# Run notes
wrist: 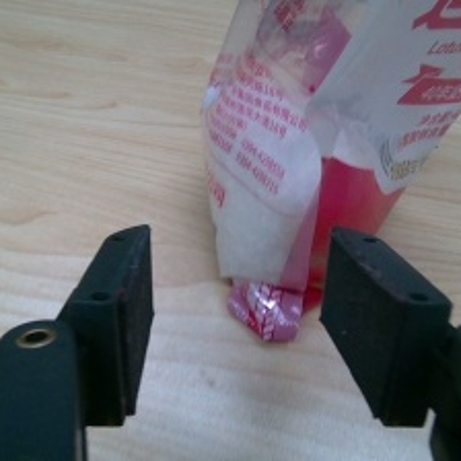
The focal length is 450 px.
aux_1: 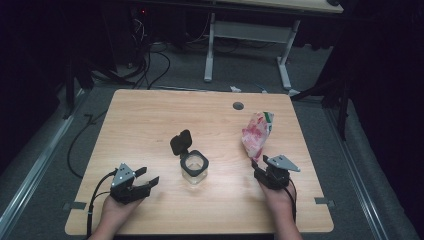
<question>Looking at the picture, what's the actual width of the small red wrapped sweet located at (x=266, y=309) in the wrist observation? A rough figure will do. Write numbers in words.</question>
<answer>one inch</answer>
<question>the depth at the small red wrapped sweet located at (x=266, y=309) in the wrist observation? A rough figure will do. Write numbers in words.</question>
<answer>six inches</answer>
